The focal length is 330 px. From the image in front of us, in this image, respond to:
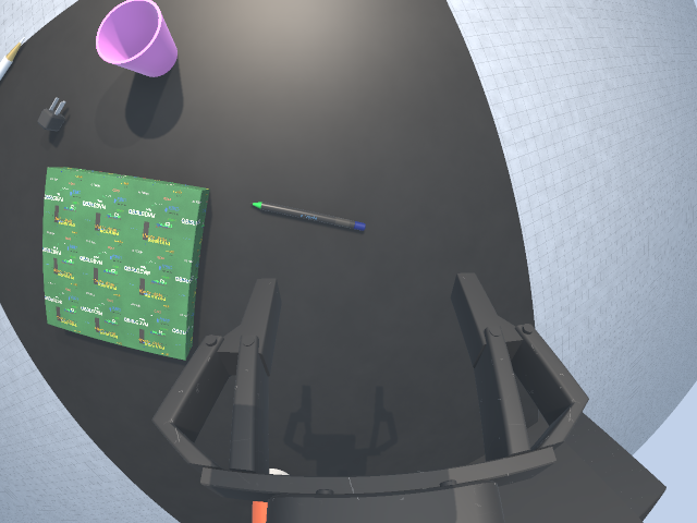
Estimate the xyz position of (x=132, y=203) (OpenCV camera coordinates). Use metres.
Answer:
(-0.244, -0.066, 0.314)

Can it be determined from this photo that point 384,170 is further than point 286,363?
No

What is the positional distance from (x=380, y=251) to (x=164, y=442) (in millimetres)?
481

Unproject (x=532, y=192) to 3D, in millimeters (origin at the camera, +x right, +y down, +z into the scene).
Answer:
(796, -299, 1262)

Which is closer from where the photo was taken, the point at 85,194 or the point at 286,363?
the point at 85,194

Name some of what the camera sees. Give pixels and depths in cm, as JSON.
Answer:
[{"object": "cup", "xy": [134, 36], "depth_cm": 26.5}, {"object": "plug", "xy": [52, 117], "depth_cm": 26.8}, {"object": "box", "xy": [122, 257], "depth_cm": 32.6}, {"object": "pen", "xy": [309, 215], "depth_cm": 39.2}]

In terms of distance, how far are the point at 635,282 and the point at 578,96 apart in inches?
50.63

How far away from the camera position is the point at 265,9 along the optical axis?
320 mm

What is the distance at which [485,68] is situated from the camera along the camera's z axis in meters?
1.085

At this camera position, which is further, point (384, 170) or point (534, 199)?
point (534, 199)

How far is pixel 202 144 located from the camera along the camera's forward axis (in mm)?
353

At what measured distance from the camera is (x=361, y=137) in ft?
1.275

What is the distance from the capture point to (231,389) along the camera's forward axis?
17.39 inches

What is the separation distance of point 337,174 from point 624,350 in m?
2.570

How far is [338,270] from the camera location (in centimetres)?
42.7

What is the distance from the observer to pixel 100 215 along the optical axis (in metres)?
0.308

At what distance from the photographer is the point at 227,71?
335mm

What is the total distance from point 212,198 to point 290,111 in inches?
5.53
